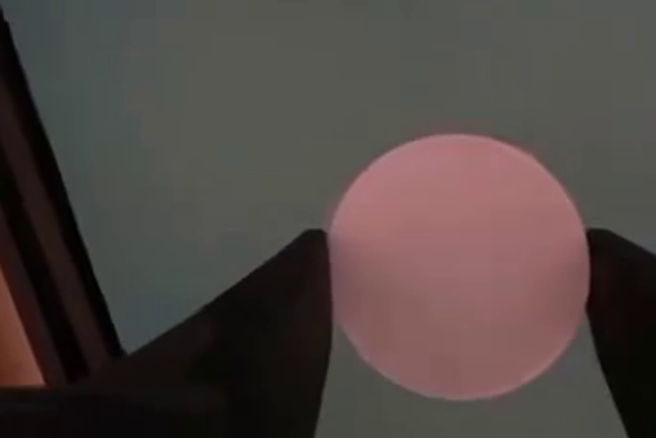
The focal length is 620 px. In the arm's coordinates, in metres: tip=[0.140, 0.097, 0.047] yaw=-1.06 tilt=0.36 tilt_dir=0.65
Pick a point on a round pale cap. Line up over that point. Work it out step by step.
Round pale cap: pixel (457, 263)
Spot straight below the gripper: (461, 261)
Gap right in the picture ≈ 0.000 m
Gap up in the picture ≈ 0.001 m
Picture right, in the arm's axes = (cos(yaw), sin(yaw)) = (cos(-1.06), sin(-1.06)) = (0.489, -0.872)
Picture up, in the arm's axes = (-sin(yaw), cos(yaw)) = (0.872, 0.489)
Move = gap right · picture right + gap up · picture up = 0.000 · (0.489, -0.872) + 0.001 · (0.872, 0.489) = (0.001, 0.000) m
Goal = tip + move = (0.140, 0.097) + (0.001, 0.000) = (0.141, 0.097) m
Length of the move = √(0.001² + 0.000²) = 0.001 m
Lined up before the move (within 0.02 m)? 0.001 < 0.02, so yes
